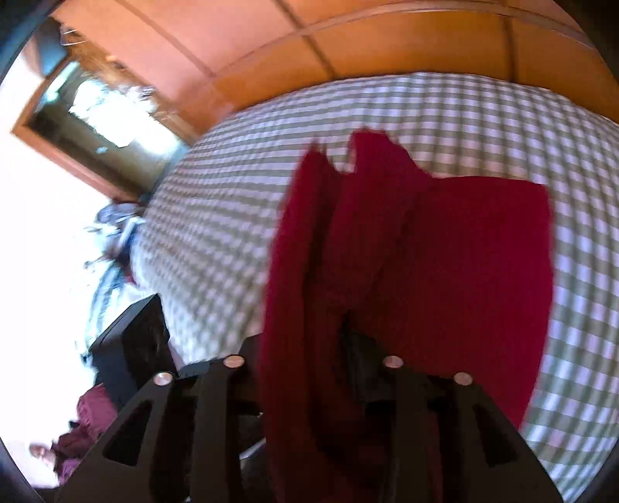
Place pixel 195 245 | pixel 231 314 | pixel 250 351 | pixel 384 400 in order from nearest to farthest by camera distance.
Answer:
pixel 384 400 → pixel 250 351 → pixel 231 314 → pixel 195 245

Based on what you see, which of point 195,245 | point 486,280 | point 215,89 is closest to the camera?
point 486,280

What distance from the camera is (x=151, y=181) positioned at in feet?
8.035

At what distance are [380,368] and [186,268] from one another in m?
0.364

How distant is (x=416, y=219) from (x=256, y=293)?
188mm

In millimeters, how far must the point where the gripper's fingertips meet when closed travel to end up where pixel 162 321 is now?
92

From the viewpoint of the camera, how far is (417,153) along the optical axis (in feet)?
0.739

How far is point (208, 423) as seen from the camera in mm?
47

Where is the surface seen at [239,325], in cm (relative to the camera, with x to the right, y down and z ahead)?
(-8.0, 8.1, 26.8)

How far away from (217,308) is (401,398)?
27.9 centimetres

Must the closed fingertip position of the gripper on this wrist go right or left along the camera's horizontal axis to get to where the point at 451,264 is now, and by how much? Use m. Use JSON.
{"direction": "right", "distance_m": 0.107}

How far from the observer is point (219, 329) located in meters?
0.282

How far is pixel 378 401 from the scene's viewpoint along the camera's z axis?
6.3 centimetres

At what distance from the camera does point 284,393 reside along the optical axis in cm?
7.4

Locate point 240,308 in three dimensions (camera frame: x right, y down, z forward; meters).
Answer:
(-0.079, 0.062, 0.274)

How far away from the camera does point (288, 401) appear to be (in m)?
0.073

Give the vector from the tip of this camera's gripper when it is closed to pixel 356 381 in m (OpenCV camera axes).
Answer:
(0.016, 0.007, -0.055)

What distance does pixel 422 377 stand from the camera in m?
0.068

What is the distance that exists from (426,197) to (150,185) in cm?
323.9

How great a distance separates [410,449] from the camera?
40 millimetres

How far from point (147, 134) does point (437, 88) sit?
9.415ft

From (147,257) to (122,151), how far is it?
266.2 cm

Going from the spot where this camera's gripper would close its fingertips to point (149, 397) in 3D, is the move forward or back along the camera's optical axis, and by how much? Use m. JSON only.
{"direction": "back", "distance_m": 0.077}

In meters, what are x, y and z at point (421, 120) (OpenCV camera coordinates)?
(0.146, -0.174, 0.242)

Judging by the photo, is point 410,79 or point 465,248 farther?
point 410,79

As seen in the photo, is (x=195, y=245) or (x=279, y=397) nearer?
(x=279, y=397)

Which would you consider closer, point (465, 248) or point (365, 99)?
point (465, 248)
